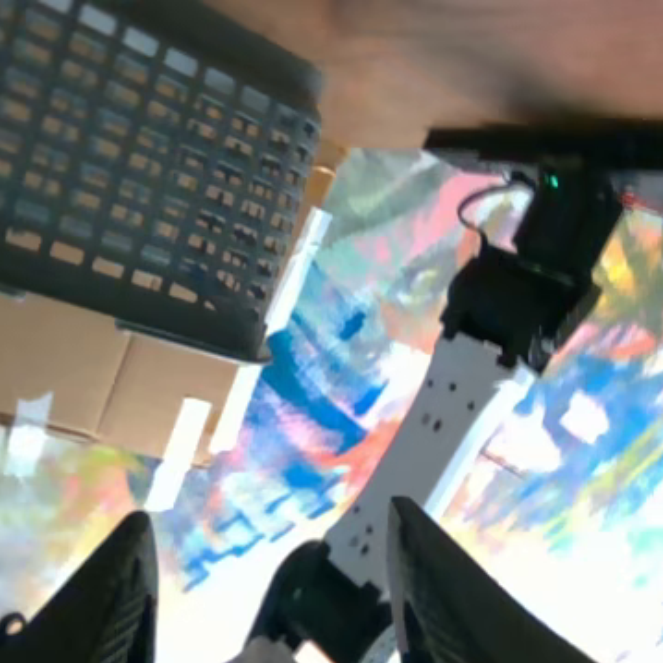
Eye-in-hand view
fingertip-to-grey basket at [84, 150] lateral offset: 14.3cm left.
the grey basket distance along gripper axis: 42.7cm.
